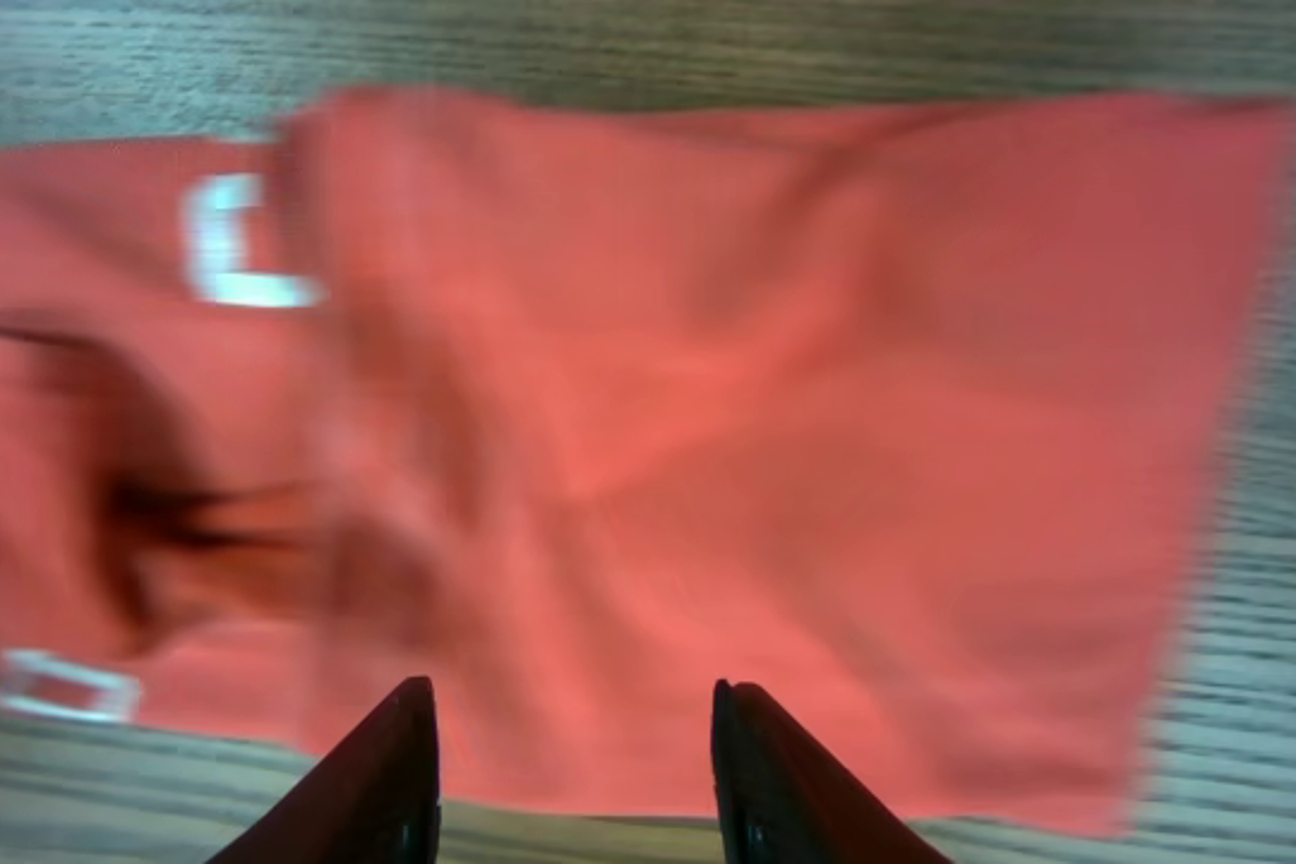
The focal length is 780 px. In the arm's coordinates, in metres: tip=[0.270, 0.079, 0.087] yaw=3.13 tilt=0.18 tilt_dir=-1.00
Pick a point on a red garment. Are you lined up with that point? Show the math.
Red garment: pixel (735, 399)
Where the gripper would land: (636, 465)
Error right in the picture ≈ 0.023 m
Error up in the picture ≈ 0.017 m
Picture right, in the arm's axes = (cos(yaw), sin(yaw)) = (cos(3.13), sin(3.13)) = (-1.000, 0.012)
Picture up, in the arm's axes = (-sin(yaw), cos(yaw)) = (-0.012, -1.000)
Move = error right · picture right + error up · picture up = 0.023 · (-1.000, 0.012) + 0.017 · (-0.012, -1.000) = (-0.023, -0.017) m
Goal = tip + move = (0.270, 0.079) + (-0.023, -0.017) = (0.247, 0.062) m
Length of the move = √((-0.023)² + (-0.017)²) = 0.029 m
Lined up (within 0.02 m)? 0.029 ≥ 0.02, so no
